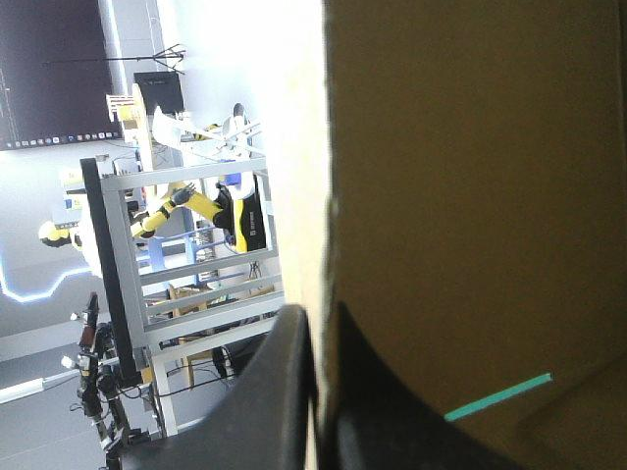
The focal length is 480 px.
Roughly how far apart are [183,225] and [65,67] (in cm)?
198.9

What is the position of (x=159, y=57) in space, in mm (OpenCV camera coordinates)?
(-1597, -1846, 4968)

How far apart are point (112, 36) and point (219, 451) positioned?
5.734 metres

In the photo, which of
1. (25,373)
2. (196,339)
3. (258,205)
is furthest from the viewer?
(25,373)

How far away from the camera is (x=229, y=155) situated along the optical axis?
101.95 inches

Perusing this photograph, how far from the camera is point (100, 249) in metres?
1.982

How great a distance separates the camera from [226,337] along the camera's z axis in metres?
2.318

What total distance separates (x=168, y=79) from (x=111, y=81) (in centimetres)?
59.4

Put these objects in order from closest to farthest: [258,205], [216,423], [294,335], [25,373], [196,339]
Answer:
[216,423]
[294,335]
[196,339]
[258,205]
[25,373]

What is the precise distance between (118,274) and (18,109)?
3.742 meters

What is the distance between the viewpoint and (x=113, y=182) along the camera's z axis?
1952mm

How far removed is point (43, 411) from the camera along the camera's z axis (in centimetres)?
411.3

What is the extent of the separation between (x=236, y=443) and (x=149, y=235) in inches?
194.53

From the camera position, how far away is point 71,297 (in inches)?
205.37

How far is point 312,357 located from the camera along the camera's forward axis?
0.320 feet

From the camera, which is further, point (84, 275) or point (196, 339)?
point (84, 275)

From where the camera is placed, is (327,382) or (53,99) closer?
(327,382)

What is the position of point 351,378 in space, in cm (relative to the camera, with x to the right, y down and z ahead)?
(0.6, 2.4, 8.3)

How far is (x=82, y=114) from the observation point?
197.13 inches

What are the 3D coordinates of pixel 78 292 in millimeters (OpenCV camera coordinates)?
(-2498, 614, 5236)

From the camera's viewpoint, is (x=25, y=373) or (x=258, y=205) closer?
(x=258, y=205)

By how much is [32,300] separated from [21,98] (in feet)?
6.740

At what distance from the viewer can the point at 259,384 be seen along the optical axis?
0.083 m
